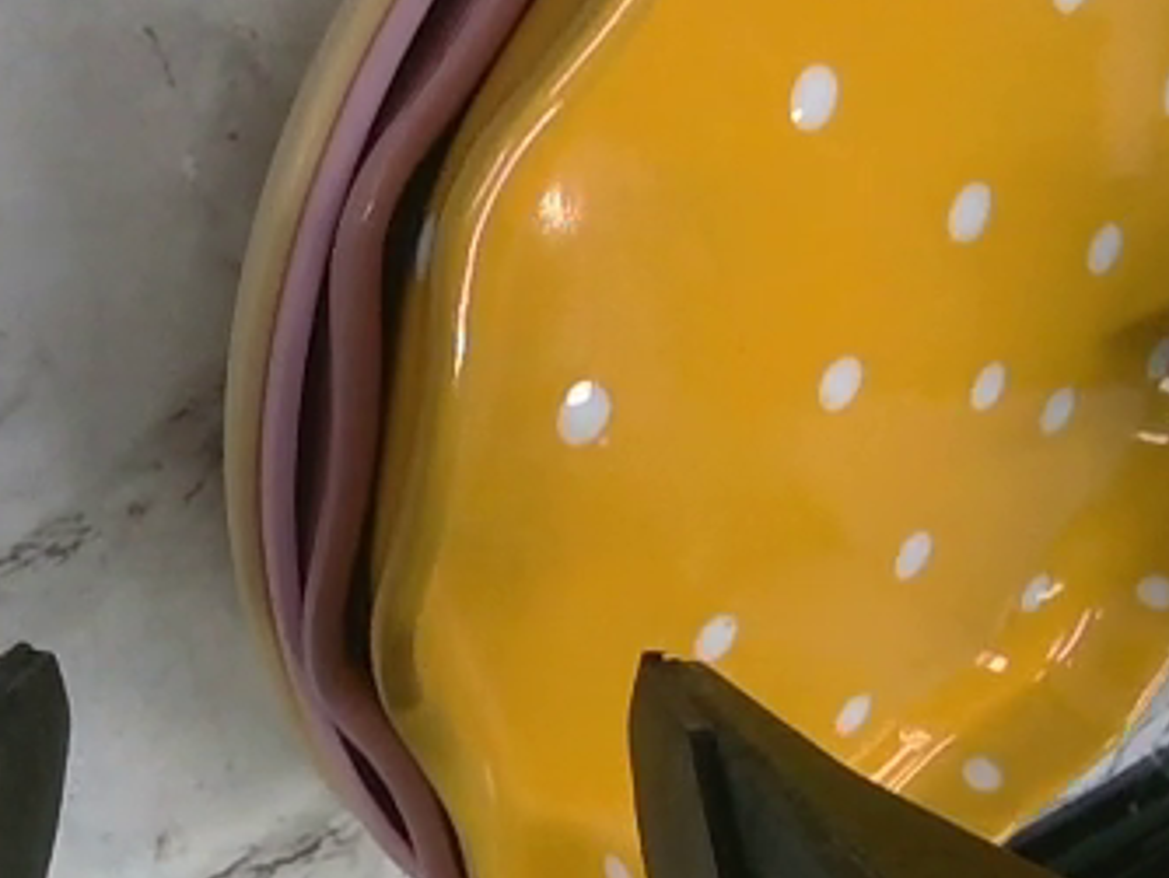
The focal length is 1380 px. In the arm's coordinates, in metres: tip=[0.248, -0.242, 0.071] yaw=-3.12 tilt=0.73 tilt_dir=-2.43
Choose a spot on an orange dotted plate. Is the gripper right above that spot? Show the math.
Orange dotted plate: pixel (943, 113)
Going straight down, the gripper lands at: (264, 624)
Error right in the picture: about 0.096 m
Error up in the picture: about 0.053 m
Picture right, in the arm's axes = (cos(yaw), sin(yaw)) = (cos(-3.12), sin(-3.12)) = (-1.000, -0.022)
Picture up, in the arm's axes = (-sin(yaw), cos(yaw)) = (0.022, -1.000)
Move = error right * picture right + error up * picture up = 0.096 * (-1.000, -0.022) + 0.053 * (0.022, -1.000) = (-0.095, -0.055) m
Target = tip + move = (0.248, -0.242) + (-0.095, -0.055) = (0.153, -0.297) m
Length of the move = sqrt((-0.095)^2 + (-0.055)^2) = 0.110 m
Lined up (within 0.02 m)? 0.110 >= 0.02, so no
